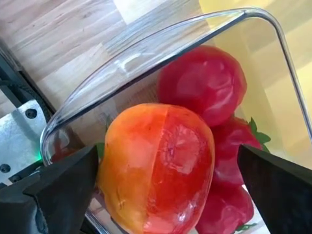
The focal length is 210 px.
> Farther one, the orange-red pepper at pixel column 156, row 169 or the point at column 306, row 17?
the point at column 306, row 17
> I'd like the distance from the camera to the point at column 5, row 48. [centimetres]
18.0 cm
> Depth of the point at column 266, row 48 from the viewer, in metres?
0.224 m
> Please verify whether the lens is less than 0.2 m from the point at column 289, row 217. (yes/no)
yes
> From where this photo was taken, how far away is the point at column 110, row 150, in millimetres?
98 mm
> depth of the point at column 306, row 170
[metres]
0.076 m
